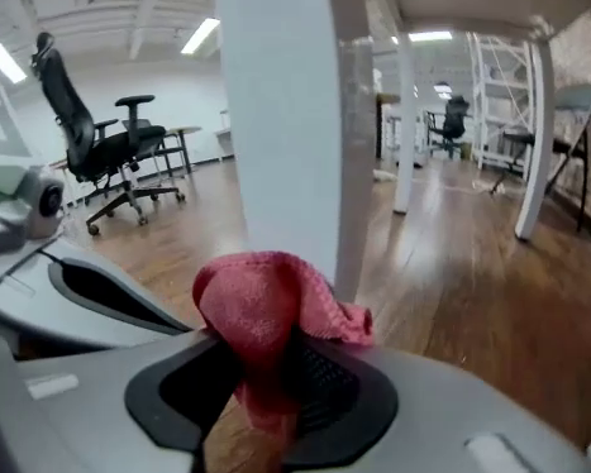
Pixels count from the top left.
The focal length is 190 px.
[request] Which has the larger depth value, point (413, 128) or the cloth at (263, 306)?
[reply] point (413, 128)
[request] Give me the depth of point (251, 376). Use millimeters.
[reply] 96
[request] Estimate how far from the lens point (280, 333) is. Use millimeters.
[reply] 91
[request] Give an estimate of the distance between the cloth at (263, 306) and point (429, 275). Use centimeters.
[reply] 45.6
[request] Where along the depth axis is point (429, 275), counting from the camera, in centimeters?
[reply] 40.2
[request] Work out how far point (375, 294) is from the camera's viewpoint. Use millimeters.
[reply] 368
